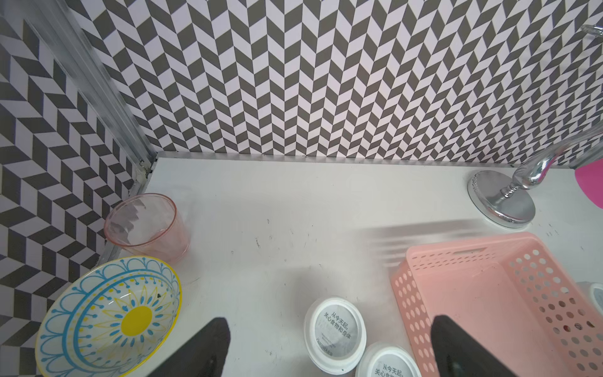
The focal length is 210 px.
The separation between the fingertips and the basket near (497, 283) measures 0.447 meters.
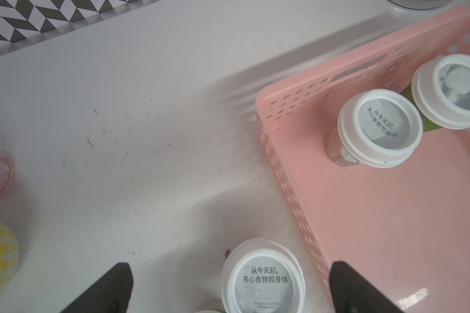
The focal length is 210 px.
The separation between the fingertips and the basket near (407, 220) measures 0.275 meters.
